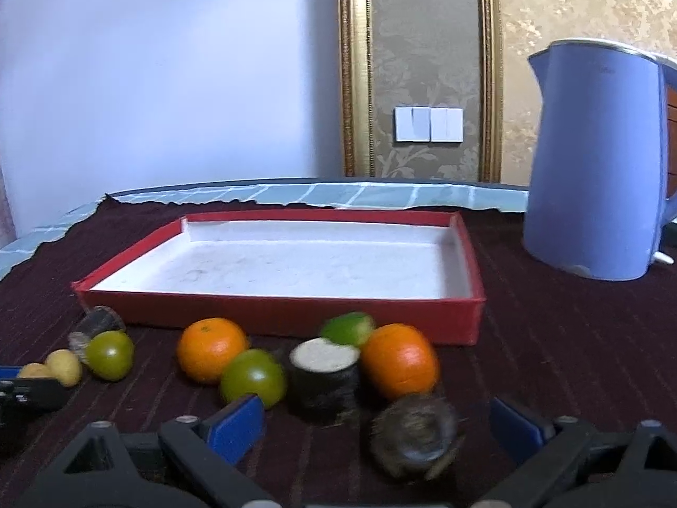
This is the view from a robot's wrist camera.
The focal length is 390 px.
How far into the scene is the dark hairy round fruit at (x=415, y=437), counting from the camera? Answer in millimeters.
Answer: Looking through the camera, the dark hairy round fruit at (x=415, y=437) is about 159 mm away.
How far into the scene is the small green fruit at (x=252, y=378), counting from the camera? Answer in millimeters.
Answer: Looking through the camera, the small green fruit at (x=252, y=378) is about 189 mm away.
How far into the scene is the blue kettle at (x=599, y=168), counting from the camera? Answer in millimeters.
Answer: Looking through the camera, the blue kettle at (x=599, y=168) is about 299 mm away.
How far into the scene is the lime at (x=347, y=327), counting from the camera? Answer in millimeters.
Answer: Looking through the camera, the lime at (x=347, y=327) is about 214 mm away.
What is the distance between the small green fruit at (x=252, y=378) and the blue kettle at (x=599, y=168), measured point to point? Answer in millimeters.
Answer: Measured point to point, the small green fruit at (x=252, y=378) and the blue kettle at (x=599, y=168) are 327 mm apart.
